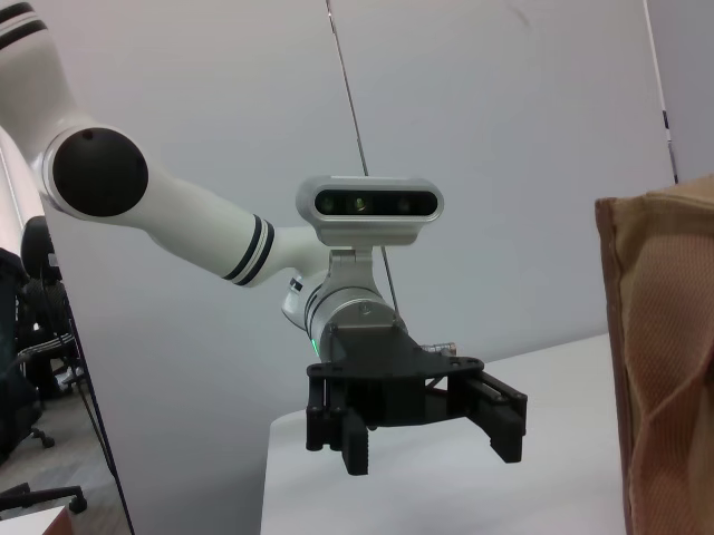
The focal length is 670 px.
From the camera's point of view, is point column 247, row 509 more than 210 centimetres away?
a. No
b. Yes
a
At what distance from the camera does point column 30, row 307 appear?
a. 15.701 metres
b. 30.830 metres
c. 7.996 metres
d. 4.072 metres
d
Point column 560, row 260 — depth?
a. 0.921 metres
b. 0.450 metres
a
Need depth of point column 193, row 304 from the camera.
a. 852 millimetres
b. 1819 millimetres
a
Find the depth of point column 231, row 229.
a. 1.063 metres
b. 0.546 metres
b
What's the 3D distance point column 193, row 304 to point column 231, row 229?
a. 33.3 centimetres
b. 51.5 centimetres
a
